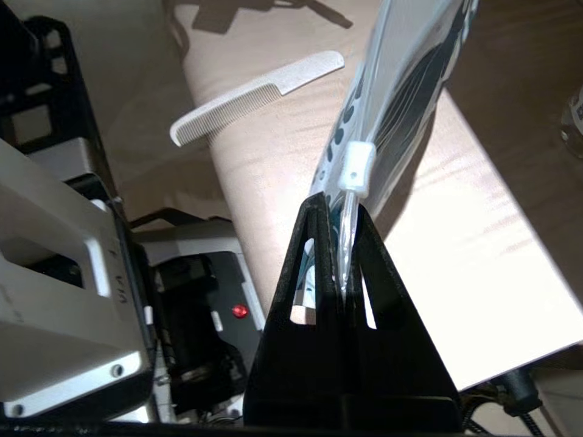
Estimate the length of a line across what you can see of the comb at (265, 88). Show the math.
Physical size ≈ 16.5 cm
Opposite edges: (171, 137), (337, 53)
Size in the image = √((337 − 171)² + (137 − 53)²) = 186 px
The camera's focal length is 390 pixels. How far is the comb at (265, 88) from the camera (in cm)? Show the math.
Depth = focal length × physical size ÷ size in the image = 390 × 16.5 ÷ 186 = 34.6 cm
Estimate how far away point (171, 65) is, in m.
1.431
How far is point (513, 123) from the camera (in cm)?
31.4
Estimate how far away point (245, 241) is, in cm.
31.5
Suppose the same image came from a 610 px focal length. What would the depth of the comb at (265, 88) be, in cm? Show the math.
Depth = focal length × physical size ÷ size in the image = 610 × 16.5 ÷ 186 = 54.1 cm
